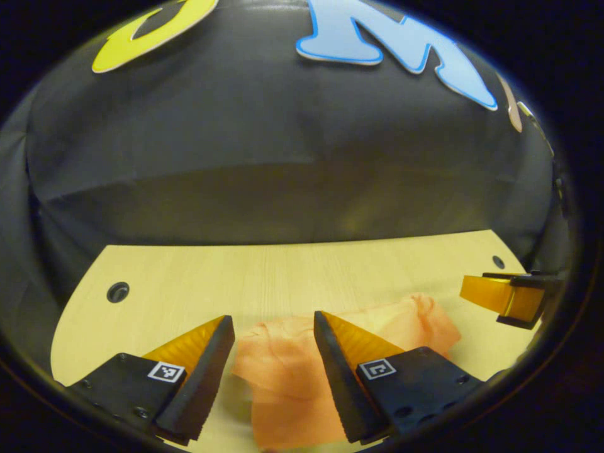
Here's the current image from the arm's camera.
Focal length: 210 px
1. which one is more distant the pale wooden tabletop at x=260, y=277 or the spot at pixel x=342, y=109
It would be the pale wooden tabletop at x=260, y=277.
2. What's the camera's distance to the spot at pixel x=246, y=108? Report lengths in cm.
The depth is 23.4 centimetres.
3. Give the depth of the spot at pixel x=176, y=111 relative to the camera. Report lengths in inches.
8.4 inches, roughly.
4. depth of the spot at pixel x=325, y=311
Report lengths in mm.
Estimated at 280 millimetres.
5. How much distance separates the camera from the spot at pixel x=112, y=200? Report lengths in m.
0.267 metres or so.
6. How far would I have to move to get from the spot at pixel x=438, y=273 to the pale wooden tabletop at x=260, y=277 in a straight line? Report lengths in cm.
Around 36.1 centimetres, point to point.
